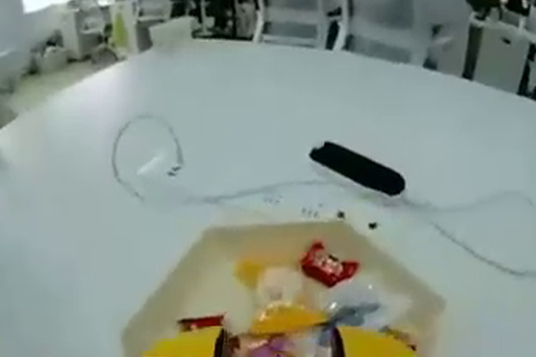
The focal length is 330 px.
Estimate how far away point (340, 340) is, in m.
0.094
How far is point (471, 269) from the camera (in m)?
0.234
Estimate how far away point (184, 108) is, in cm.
44.9
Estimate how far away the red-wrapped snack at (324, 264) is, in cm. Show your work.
True size ≈ 3.6 cm
Opposite edges: (304, 254), (348, 277)
Size in the image = √((348 - 304)² + (277 - 254)²) = 50 px
Distance = focal length · true size / size in the image = 330 · 3.6 / 50 = 23.8 cm
